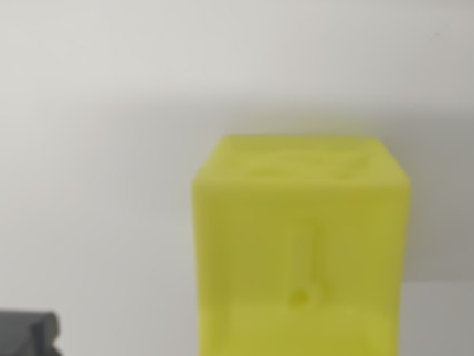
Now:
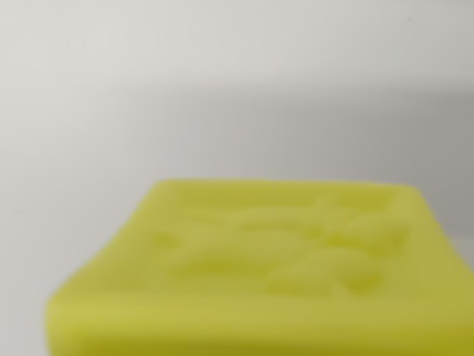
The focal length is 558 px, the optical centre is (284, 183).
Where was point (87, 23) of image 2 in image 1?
[74, 45]
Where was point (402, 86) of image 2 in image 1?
[431, 110]
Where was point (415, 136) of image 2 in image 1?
[446, 165]
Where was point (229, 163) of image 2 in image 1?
hidden
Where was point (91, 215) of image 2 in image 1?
[82, 257]
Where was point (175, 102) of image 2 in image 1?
[174, 131]
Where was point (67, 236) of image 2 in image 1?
[57, 280]
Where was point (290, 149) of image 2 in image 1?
hidden
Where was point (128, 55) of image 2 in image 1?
[121, 80]
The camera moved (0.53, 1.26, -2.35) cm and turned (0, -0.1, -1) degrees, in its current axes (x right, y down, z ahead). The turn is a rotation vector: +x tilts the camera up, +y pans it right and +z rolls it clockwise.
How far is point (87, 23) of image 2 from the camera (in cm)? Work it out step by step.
In image 1: (74, 45)
Lens distortion: small
Without the rotation = (74, 45) rotated by (0, 0.1, 1) degrees = (78, 41)
Parallax in y = 41 − 23 = 18 px
Pixels from centre = 41 − 183 = -142 px
Depth = (focal length × move down − pixels from centre × move ahead) / parallax = (558 × 1.26 − (-142) × (-2.35)) / 18 = (703.08 − 333.7) / 18 = 369.38 / 18 = 20.5 cm
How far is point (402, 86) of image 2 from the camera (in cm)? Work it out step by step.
In image 1: (431, 110)
Lens distortion: small
Without the rotation = (431, 110) rotated by (0, 0.1, 1) degrees = (433, 113)
Parallax in x = 433 − 402 = 31 px
Pixels from centre = 433 − 284 = 149 px
Depth = (focal length × move right − pixels from centre × move ahead) / parallax = (558 × 0.53 − 149 × (-2.35)) / 31 = (295.74 − (-350.15)) / 31 = 645.89 / 31 = 20.8 cm
